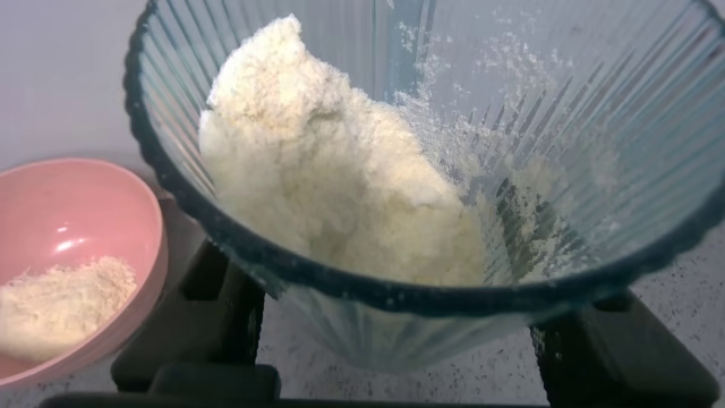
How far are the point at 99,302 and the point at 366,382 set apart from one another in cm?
19.5

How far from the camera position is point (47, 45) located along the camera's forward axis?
0.688 feet

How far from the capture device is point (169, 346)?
69 mm

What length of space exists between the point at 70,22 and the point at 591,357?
0.922 feet

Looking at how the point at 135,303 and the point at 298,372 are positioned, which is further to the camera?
the point at 298,372

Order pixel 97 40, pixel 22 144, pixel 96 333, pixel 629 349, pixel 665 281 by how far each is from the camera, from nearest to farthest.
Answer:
pixel 629 349
pixel 96 333
pixel 97 40
pixel 22 144
pixel 665 281

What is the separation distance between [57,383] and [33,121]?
173mm

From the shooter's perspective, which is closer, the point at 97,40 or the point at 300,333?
the point at 97,40

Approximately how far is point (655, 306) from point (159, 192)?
1.430 feet

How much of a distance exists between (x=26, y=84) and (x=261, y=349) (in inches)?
8.83

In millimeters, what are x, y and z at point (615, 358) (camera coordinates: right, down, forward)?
(49, 29, 70)

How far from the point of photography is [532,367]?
0.27 m

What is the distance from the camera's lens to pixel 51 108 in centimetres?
23.7

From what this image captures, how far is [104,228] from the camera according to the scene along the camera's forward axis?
0.27 meters

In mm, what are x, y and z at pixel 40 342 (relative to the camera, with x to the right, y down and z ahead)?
(-205, 87, 234)

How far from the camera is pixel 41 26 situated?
20.2 cm

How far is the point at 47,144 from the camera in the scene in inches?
10.06

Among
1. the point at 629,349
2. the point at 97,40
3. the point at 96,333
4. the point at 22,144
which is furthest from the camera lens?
the point at 22,144

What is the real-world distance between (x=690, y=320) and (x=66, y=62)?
49.2 centimetres

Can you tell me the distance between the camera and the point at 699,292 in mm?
317

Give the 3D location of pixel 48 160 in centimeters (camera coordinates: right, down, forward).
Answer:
(-21.4, -3.3, 24.9)

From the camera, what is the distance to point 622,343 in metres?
0.07

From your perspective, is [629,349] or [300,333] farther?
[300,333]
